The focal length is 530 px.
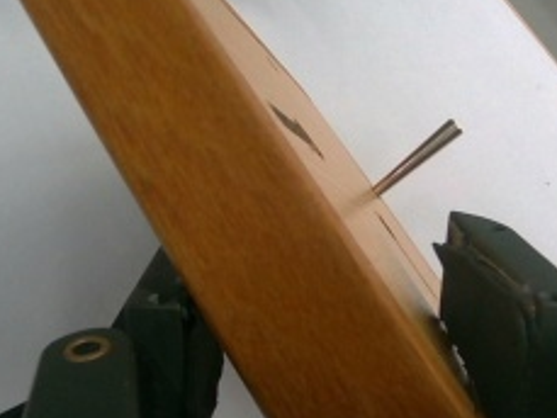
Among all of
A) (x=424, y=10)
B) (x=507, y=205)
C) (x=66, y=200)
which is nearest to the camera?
(x=66, y=200)

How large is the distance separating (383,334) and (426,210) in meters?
0.21

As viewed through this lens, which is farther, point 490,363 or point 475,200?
point 475,200

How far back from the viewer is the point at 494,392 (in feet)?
0.25

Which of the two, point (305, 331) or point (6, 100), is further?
point (6, 100)

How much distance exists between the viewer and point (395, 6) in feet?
1.14

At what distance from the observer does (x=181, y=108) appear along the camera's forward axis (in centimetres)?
6.7

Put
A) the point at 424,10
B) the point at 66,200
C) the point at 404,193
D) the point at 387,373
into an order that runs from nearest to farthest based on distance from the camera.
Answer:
the point at 387,373
the point at 66,200
the point at 404,193
the point at 424,10

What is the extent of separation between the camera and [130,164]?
6.6 centimetres

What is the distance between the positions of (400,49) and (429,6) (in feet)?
0.23

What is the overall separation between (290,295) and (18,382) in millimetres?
118

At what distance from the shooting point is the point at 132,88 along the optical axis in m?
0.07

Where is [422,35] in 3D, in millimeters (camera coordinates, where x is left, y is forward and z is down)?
(-94, 346, -114)

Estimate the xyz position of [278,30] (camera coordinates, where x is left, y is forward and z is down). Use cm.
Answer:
(0.0, 28.0, -9.4)

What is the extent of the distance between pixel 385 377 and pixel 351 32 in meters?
0.28

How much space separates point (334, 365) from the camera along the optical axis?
62mm

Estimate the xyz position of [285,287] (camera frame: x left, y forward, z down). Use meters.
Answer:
(-0.001, 0.063, 0.010)

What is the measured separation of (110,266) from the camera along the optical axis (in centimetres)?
17.6

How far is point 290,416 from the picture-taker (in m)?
0.06

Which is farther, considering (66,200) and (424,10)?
(424,10)

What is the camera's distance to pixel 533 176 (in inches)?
12.70

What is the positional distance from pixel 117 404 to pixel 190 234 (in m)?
0.02

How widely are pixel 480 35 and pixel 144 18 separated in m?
0.37
